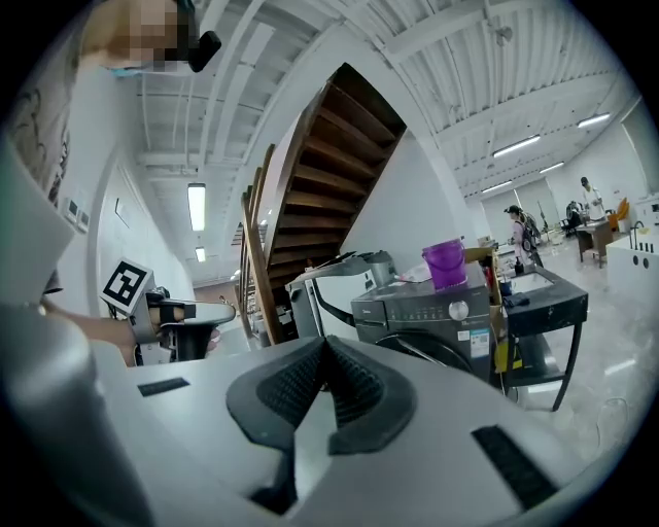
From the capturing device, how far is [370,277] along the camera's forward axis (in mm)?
1219

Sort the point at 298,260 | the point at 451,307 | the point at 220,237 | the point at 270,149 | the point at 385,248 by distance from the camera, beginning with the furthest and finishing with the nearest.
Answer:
the point at 220,237, the point at 298,260, the point at 385,248, the point at 270,149, the point at 451,307

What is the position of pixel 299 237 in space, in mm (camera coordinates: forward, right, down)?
(1935, -389, -314)

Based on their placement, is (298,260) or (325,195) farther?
(298,260)

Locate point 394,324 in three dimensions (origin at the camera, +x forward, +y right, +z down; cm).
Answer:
(59.3, 27.1, 26.2)

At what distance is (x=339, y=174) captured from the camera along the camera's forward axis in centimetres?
163.9

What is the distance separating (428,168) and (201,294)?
22.211 ft

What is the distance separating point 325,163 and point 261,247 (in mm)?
1229

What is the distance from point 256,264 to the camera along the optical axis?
176.4cm

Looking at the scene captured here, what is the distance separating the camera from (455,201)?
1571 millimetres

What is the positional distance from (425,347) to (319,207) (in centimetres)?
160.0

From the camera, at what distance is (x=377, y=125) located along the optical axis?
1278 mm

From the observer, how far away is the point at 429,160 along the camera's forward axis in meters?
1.402

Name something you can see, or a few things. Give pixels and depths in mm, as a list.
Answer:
- round knob (459,310): 405 mm

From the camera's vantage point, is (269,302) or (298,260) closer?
(269,302)

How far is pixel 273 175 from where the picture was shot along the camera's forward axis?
4.807 feet

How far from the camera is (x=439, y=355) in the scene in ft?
1.480

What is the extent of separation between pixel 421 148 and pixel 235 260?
18.540 ft
